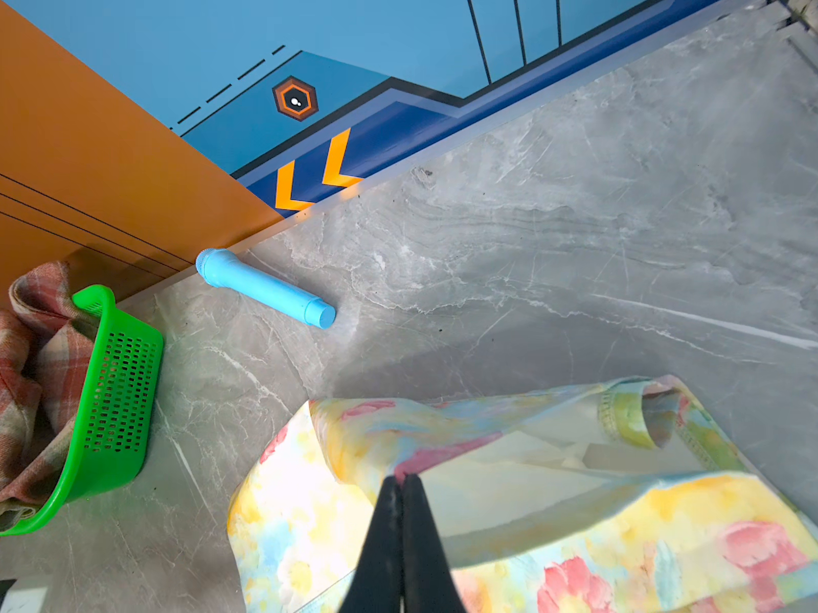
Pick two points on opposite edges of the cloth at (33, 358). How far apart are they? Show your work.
Physical span ≈ 27.3 cm
Edge pixels: (23, 276), (50, 494)
Span in pixels = √((50 - 23)² + (494 - 276)²) = 220 px
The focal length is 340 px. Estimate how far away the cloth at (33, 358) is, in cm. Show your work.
Distance from the camera = focal length · physical span / span in pixels = 340 · 27.3 / 220 = 42.2 cm
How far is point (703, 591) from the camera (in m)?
0.18
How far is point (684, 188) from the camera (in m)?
0.27
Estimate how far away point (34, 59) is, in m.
0.30
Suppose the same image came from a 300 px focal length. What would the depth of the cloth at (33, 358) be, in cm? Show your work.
Distance from the camera = focal length · physical span / span in pixels = 300 · 27.3 / 220 = 37.2 cm
